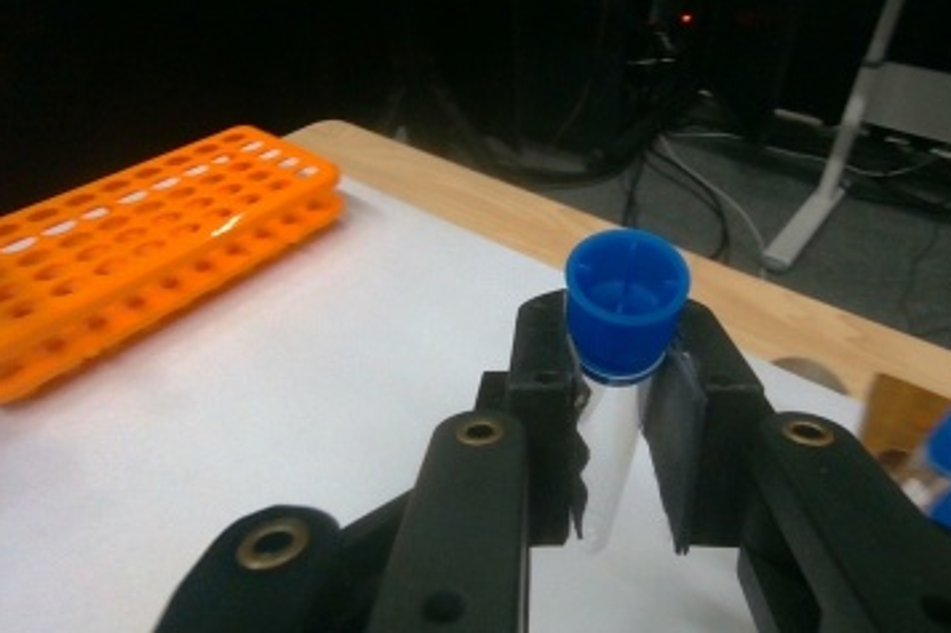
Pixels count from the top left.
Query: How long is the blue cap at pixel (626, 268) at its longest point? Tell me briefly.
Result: I'd guess 2.2 cm.
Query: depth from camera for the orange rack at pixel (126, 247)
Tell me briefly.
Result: 34.7 cm or so.
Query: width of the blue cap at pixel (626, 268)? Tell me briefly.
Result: Looks like 1.6 cm.
